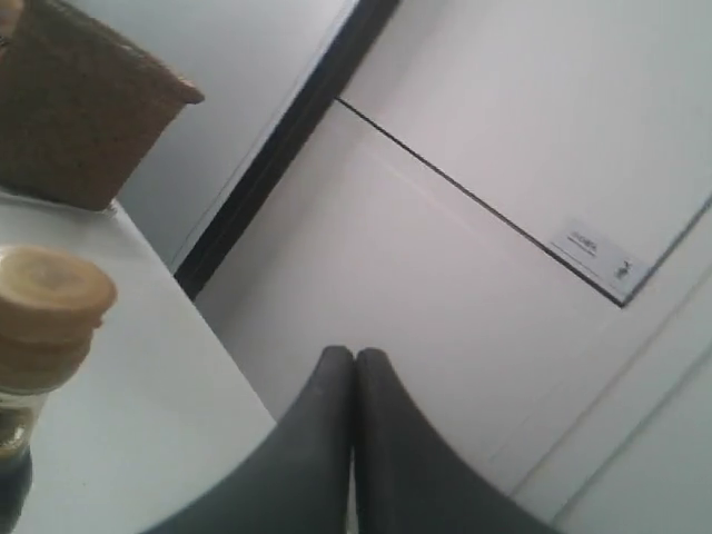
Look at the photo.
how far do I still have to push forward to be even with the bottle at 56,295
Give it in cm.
3.9 centimetres.
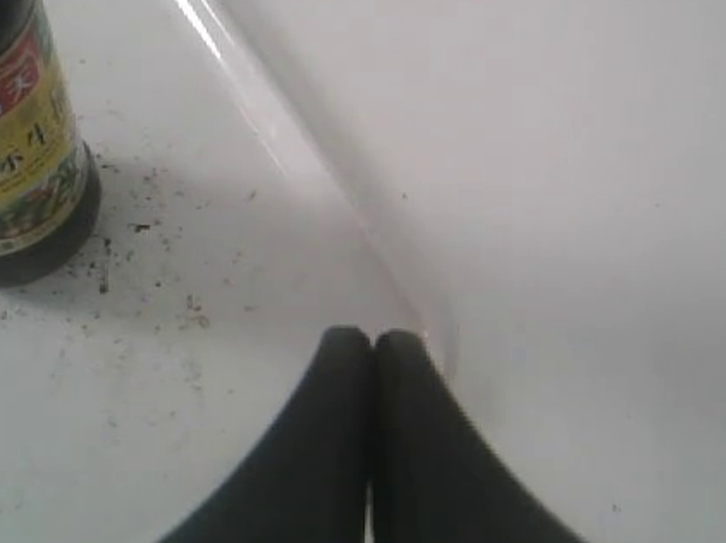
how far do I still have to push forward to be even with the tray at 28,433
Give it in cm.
13.7 centimetres.
